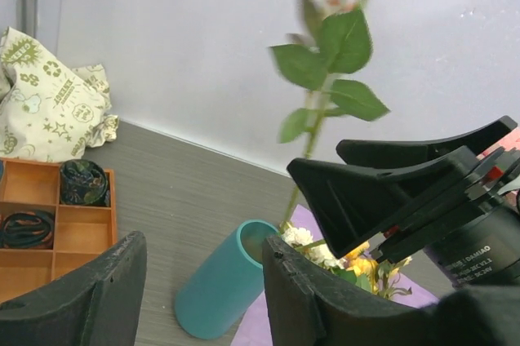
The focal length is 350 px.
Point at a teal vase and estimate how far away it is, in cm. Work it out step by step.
Pixel: (224, 286)
Endpoints: (206, 258), (254, 300)
Apparent size = √((254 − 206)² + (300 − 258)²) = 64 px
Physical size ≈ 8.0 cm
Depth = focal length × physical size / apparent size = 350 × 8.0 / 64 = 43.8 cm
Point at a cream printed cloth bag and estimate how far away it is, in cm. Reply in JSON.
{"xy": [46, 120], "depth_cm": 60.1}
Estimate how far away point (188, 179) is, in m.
0.761
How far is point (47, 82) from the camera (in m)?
0.626
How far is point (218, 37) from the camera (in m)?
0.685
